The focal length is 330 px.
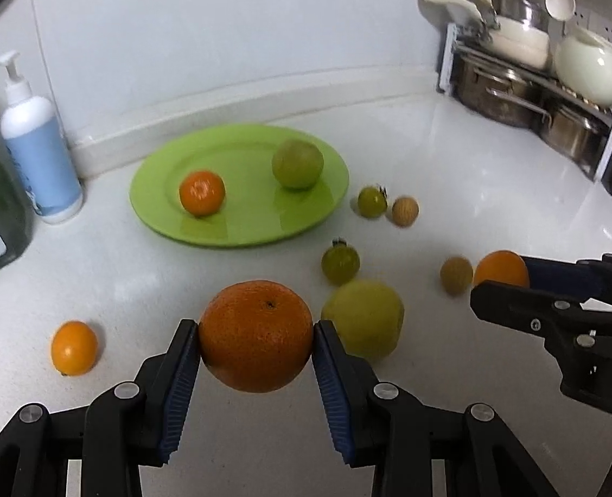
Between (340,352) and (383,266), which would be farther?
(383,266)

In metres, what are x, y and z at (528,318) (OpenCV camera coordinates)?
(0.090, 0.028, 0.110)

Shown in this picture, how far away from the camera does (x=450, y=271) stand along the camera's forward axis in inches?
9.56

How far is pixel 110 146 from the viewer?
1.125 ft

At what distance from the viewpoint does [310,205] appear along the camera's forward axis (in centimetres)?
30.1

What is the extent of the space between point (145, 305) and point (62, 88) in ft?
0.909

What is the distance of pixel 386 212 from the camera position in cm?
32.1

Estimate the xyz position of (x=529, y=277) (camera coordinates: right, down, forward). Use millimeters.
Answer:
(121, 15, 149)

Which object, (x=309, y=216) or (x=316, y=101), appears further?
(x=316, y=101)

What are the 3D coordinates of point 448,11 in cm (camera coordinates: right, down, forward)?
(34.2, -51.5, 55.3)

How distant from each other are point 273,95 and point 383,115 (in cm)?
18.8

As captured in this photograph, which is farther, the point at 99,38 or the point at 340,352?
the point at 99,38

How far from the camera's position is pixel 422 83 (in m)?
0.621

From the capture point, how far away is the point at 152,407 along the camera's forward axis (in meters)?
0.067

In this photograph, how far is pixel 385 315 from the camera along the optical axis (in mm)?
184

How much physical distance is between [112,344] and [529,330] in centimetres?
24.2

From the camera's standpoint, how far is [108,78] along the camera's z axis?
0.301 metres

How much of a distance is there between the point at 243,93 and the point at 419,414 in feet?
1.466

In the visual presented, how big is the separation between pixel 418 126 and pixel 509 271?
41.3cm

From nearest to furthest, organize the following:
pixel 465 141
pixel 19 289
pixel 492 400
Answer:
pixel 492 400
pixel 19 289
pixel 465 141

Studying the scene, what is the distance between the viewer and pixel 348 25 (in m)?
0.452

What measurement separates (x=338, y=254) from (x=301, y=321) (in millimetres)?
135

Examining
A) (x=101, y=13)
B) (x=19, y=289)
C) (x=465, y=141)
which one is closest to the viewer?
(x=19, y=289)
